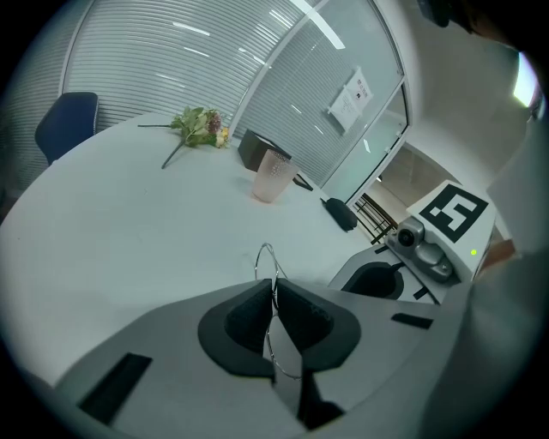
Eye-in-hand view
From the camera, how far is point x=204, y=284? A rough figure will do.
106 mm
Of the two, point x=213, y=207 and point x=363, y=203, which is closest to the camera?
point x=213, y=207
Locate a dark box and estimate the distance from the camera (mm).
x=253, y=147, 360 mm
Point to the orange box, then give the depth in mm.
not in the image
